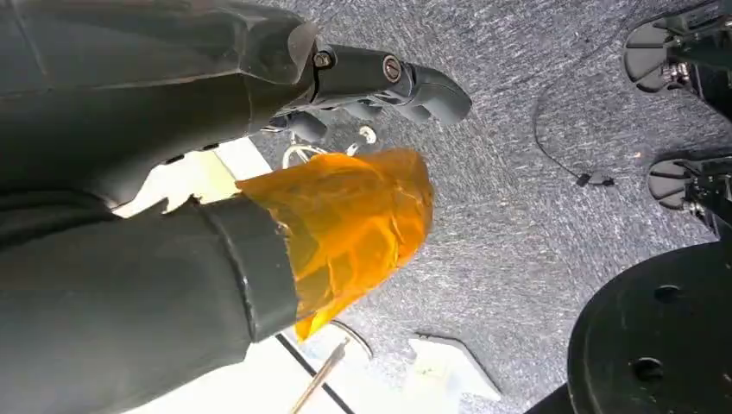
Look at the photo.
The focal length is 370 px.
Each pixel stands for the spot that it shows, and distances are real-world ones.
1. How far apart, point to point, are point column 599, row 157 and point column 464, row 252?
36.3 centimetres
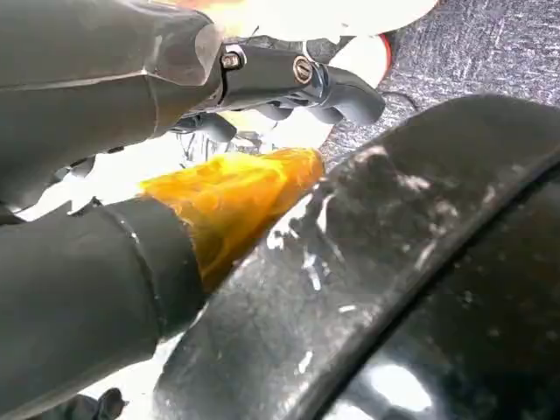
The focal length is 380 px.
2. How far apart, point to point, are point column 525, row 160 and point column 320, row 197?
2.1 centimetres
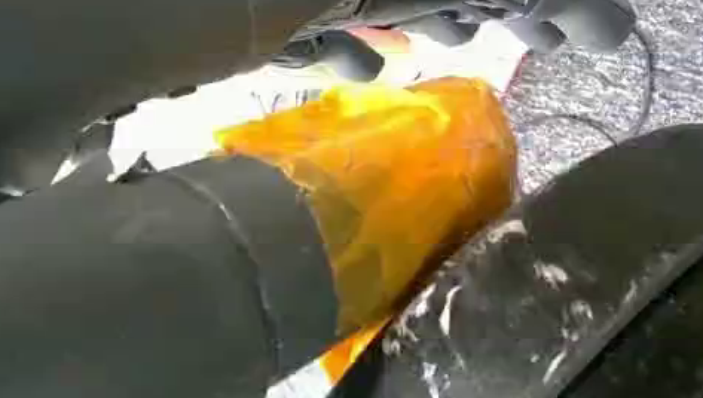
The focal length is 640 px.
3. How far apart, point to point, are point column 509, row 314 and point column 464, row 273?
0.6 centimetres
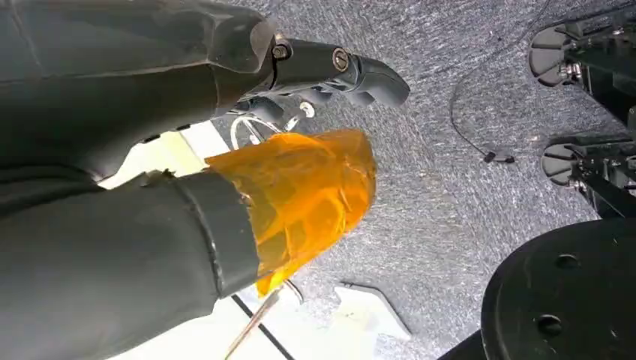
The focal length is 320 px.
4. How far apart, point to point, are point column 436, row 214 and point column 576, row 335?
65.9 centimetres
